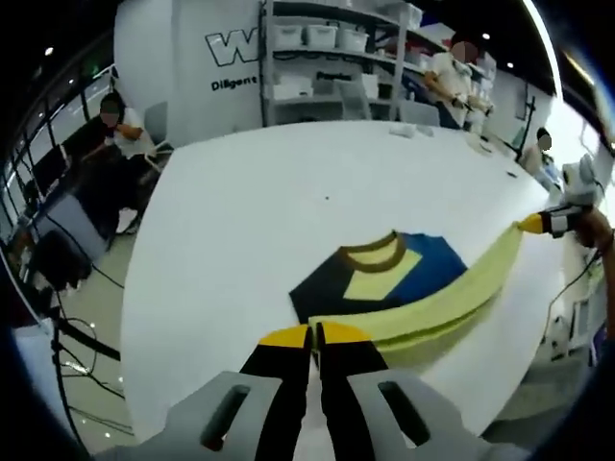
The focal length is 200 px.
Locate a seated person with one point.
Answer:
(115, 130)

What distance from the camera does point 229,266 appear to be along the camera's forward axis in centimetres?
32.8

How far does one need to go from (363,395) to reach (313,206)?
41.0cm

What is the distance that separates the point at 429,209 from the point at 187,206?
601 millimetres

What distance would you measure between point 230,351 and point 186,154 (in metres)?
0.765

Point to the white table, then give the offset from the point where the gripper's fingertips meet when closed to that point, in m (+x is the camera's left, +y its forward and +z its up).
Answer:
(288, 192), offset (0.052, 0.351, 0.139)

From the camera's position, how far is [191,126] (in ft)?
6.138

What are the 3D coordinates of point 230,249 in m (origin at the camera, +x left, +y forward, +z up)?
(0.150, 0.354, -0.035)

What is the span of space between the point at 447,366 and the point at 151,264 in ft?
1.822

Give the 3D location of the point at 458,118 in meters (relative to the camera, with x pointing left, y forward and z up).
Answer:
(-1.178, 1.135, 0.895)

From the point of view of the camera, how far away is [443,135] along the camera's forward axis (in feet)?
3.287

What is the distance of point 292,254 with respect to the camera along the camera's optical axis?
0.350 m

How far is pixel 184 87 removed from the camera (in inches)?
59.46

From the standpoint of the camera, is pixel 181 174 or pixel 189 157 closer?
pixel 181 174

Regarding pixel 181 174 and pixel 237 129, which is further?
pixel 237 129

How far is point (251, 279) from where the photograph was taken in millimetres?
312

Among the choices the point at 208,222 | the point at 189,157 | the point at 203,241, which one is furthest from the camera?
the point at 189,157

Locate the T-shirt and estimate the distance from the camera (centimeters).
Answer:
(404,274), 31.9 centimeters

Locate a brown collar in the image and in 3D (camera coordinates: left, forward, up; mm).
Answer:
[373,252], at (-109, 352, -39)

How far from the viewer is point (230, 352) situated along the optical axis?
0.743 ft

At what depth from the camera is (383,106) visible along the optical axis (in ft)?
7.778
